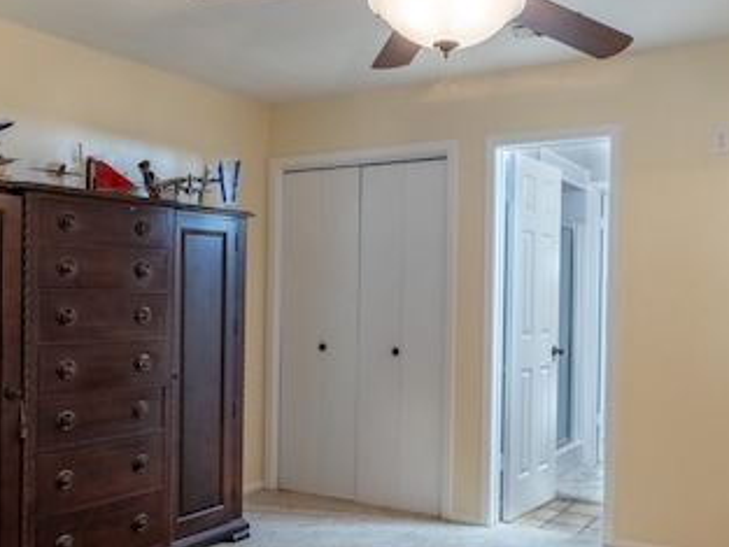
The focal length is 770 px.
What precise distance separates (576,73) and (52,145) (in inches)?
97.1

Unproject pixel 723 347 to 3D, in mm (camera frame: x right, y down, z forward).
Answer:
(1601, 332, 3292)

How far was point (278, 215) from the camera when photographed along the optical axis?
4827 mm

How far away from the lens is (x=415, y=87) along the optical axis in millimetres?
4260

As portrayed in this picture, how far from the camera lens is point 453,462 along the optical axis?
409cm

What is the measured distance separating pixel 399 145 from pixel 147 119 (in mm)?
1313

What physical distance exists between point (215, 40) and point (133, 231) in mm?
1000

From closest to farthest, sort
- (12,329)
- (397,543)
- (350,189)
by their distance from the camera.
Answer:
1. (12,329)
2. (397,543)
3. (350,189)

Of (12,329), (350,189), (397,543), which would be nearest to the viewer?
(12,329)

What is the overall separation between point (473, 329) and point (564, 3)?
1.72 metres

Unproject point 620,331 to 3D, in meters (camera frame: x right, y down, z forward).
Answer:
(1.22, 0.28, 3.54)

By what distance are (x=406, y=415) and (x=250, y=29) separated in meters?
2.15

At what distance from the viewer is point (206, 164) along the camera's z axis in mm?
4487

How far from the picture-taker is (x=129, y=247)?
333 cm

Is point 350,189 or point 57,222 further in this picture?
point 350,189

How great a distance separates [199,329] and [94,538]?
992 mm

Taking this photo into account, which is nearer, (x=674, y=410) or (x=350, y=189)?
(x=674, y=410)

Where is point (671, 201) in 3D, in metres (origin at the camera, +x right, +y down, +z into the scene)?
(1.42, -0.33, 3.44)

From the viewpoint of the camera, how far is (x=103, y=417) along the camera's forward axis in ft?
10.6

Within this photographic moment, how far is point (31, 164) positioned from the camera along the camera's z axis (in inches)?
143

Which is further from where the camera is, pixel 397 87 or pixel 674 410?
pixel 397 87

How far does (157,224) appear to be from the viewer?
136 inches

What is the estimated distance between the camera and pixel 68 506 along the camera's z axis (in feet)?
10.2
